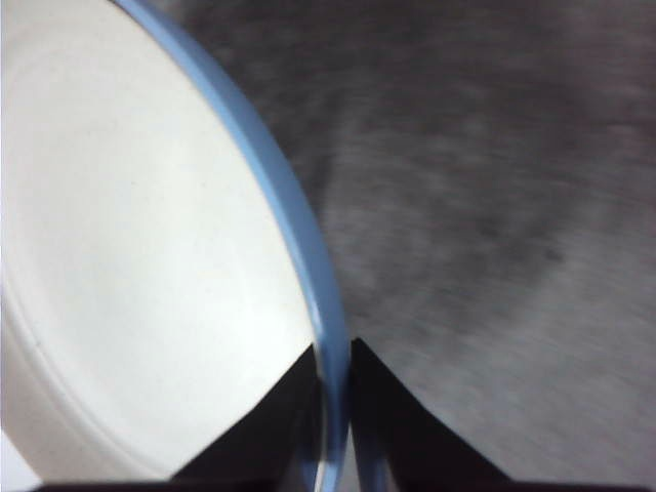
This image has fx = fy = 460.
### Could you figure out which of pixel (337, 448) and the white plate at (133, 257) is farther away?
white plate at (133, 257)

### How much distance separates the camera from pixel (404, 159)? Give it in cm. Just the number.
19.2

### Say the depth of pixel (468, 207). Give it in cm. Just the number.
18.4

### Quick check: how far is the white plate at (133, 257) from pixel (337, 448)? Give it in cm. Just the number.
10.6

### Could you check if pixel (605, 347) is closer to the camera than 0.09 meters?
no

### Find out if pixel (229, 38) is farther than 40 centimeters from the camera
no

